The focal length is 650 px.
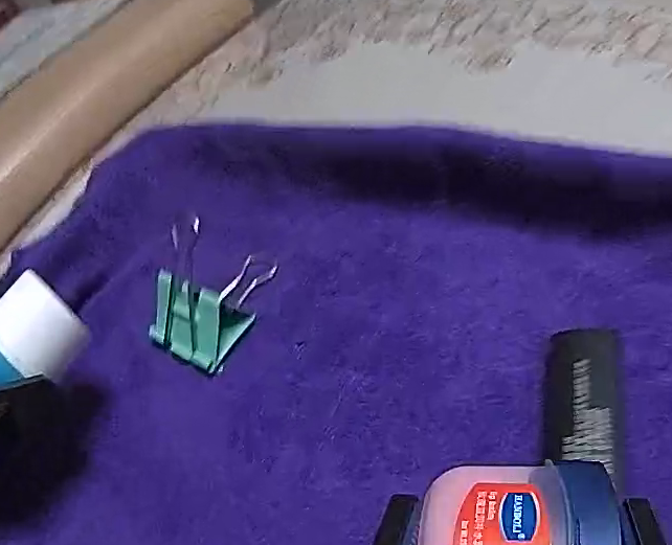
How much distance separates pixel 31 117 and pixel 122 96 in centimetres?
6.9

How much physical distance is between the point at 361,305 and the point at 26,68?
0.434 meters

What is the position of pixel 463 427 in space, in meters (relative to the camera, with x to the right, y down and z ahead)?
(0.037, 0.046, 0.184)

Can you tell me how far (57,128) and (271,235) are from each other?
0.752ft

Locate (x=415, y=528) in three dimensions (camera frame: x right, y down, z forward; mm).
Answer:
(12, 44, 105)

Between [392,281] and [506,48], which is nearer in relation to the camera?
[392,281]

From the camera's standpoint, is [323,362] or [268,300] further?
[268,300]

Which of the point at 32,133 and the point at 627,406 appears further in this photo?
the point at 32,133

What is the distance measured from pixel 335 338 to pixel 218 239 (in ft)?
0.303

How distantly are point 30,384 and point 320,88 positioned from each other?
250mm

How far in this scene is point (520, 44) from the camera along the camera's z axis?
35.0cm

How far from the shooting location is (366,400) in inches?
7.97

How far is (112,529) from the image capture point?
203mm

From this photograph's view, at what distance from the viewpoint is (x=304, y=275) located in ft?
0.833

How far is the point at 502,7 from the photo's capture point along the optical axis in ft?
1.292

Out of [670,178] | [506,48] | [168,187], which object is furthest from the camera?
[506,48]

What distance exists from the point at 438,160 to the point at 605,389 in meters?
0.112

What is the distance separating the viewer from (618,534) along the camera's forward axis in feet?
0.305

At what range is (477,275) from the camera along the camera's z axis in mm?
224

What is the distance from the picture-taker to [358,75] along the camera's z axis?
0.376 metres

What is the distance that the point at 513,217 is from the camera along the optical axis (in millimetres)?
231

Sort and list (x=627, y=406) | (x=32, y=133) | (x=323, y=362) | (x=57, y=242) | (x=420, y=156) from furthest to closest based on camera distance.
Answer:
(x=32, y=133) > (x=57, y=242) > (x=420, y=156) > (x=323, y=362) > (x=627, y=406)

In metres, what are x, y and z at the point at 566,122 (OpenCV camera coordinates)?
(0.105, -0.072, 0.284)
